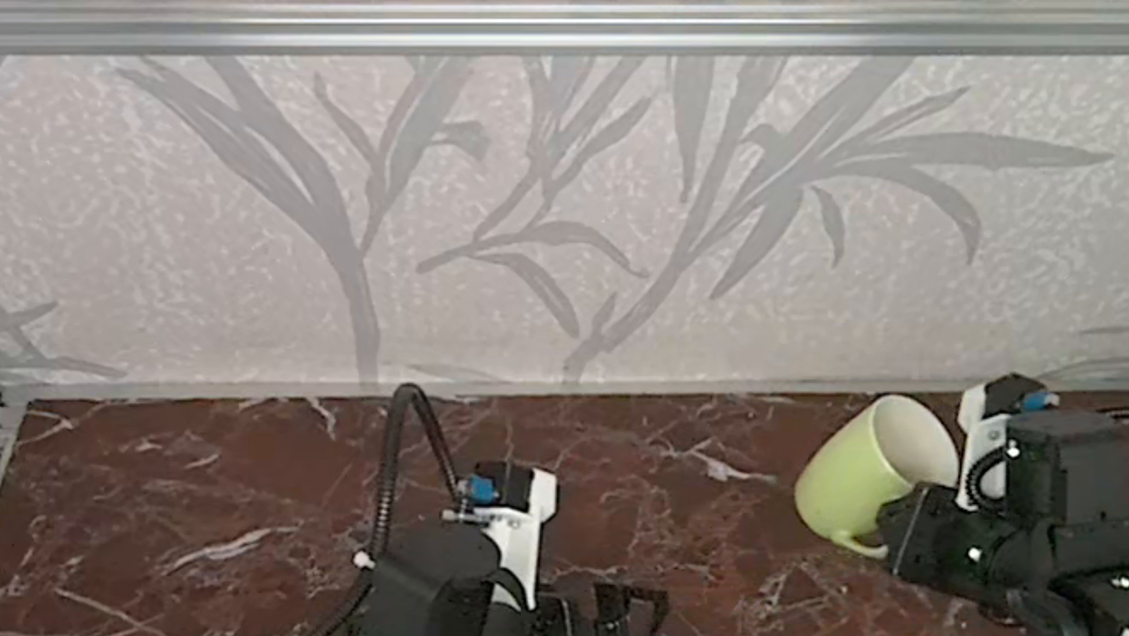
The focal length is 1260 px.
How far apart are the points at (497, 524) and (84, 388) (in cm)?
66.7
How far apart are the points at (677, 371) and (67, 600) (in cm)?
62.0
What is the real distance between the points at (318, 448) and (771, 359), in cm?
46.5
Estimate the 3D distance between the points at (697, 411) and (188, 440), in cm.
49.4
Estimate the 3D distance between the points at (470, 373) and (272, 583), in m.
0.311
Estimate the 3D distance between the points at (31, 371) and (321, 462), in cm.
32.4
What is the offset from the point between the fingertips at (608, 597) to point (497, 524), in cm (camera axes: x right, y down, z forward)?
-7.5, -5.2, -8.4
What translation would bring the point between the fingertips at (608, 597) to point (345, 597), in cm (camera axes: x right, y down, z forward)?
-15.7, -1.3, -17.1
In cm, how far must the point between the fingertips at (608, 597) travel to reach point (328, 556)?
34.4
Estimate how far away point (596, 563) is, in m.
1.109
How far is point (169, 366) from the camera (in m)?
1.265
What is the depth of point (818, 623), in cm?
107.3
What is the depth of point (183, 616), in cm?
107.8
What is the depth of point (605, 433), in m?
1.219
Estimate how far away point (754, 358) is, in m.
1.265
